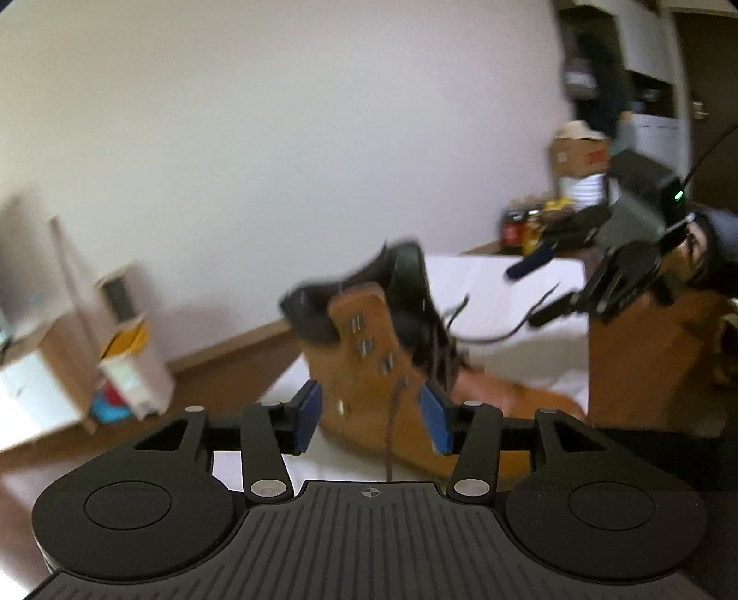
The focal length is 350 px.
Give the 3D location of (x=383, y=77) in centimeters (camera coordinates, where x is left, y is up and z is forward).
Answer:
(-6.9, 124.4, 158.8)

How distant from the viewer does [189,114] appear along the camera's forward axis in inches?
51.94

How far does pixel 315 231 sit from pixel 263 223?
0.29 m

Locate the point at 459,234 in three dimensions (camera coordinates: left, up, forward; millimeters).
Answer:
(-581, 467, 2173)

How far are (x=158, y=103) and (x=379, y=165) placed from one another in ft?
4.05

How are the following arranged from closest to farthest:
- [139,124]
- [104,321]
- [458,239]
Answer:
1. [139,124]
2. [104,321]
3. [458,239]

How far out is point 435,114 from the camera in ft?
5.83

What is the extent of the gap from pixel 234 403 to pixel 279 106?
57.06 inches

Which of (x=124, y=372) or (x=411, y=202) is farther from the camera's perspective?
(x=411, y=202)

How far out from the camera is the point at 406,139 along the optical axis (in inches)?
70.33

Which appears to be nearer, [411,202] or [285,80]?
[285,80]

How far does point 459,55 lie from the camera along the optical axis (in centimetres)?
165.6

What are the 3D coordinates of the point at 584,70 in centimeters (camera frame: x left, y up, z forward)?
(-161.7, 178.2, 177.3)

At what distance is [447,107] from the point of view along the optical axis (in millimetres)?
1786

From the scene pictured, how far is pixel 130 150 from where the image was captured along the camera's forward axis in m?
1.26

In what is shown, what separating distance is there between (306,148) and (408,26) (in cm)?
97.0

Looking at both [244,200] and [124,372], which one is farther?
[244,200]

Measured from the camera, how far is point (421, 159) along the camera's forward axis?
1868 millimetres

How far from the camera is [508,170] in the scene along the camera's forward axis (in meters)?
2.12

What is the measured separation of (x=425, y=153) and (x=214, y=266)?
133.6cm

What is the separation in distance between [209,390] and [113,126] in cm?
144.0

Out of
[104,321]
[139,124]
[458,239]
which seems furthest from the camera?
[458,239]

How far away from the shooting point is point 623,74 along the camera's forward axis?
1.67 m
